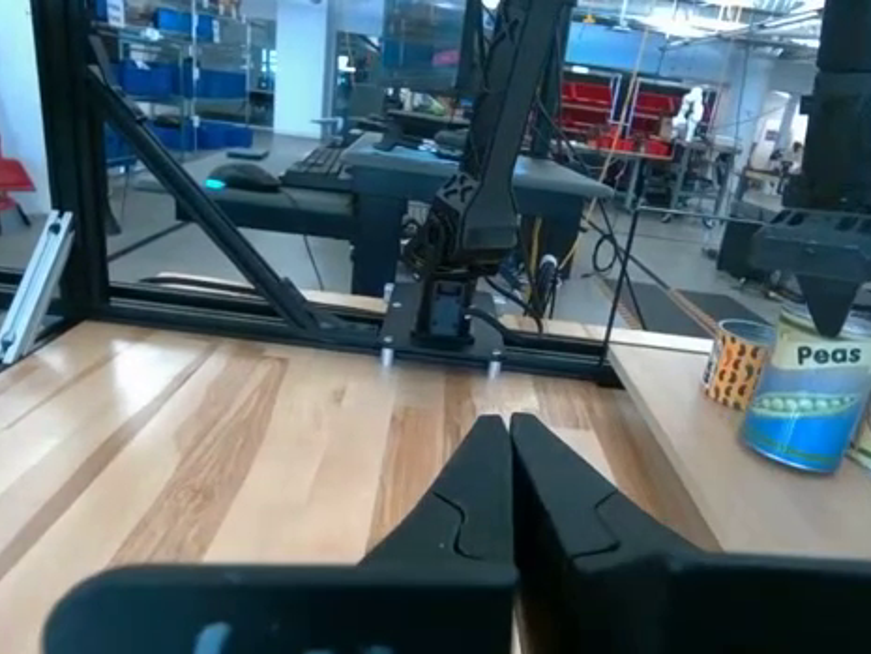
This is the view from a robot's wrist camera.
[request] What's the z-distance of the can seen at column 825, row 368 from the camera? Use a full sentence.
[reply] The can seen at column 825, row 368 lies at roughly 40.0 cm from the camera.
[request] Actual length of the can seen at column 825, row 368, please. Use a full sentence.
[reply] The actual length of the can seen at column 825, row 368 is close to 9.1 cm.
